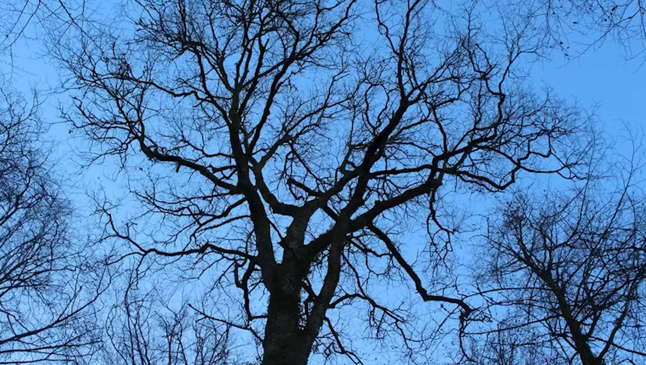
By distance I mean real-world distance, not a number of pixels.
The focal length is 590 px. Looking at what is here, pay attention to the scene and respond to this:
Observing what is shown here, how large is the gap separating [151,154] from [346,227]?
2.84m

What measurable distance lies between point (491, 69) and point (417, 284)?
129 inches

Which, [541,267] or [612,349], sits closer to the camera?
[612,349]

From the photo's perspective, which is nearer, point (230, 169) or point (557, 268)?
point (557, 268)

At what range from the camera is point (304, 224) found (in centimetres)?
790

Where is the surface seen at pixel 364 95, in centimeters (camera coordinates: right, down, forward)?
(68, -141, 957)

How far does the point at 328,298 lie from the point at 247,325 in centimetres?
105

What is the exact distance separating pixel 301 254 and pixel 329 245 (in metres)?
0.55

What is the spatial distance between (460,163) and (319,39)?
2.80m

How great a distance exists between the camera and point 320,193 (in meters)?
8.99

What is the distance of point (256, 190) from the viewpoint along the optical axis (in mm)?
7964

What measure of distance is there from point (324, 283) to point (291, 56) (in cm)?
347

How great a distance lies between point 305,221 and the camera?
794 cm

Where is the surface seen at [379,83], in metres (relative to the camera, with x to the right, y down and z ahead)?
(0.90, -1.59, 9.44)

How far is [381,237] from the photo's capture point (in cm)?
868

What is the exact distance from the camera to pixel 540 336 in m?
6.92

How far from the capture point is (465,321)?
7.29 metres

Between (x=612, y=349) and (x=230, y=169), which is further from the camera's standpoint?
(x=230, y=169)

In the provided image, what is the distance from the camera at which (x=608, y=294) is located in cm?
568

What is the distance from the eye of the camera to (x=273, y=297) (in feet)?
22.7

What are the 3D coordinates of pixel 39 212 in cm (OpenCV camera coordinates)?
(-394, 41, 814)
